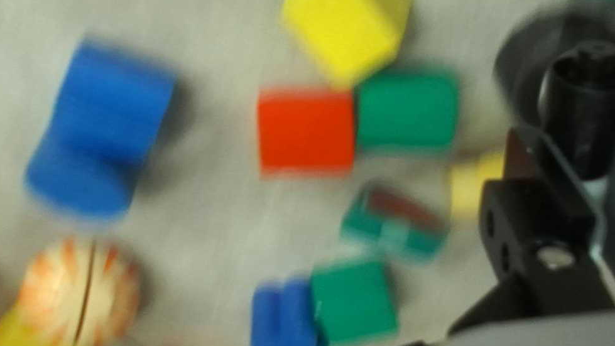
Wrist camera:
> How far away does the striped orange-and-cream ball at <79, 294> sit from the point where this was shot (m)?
Roughly 0.316m
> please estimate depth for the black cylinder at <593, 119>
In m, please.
Roughly 0.144m
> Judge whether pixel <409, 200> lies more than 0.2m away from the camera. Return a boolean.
True
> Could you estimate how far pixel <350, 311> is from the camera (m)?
Roughly 0.349m
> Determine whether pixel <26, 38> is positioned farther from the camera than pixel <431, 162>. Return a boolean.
False
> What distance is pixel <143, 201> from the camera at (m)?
Roughly 0.338m
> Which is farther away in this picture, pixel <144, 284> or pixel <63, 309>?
Pixel <144, 284>
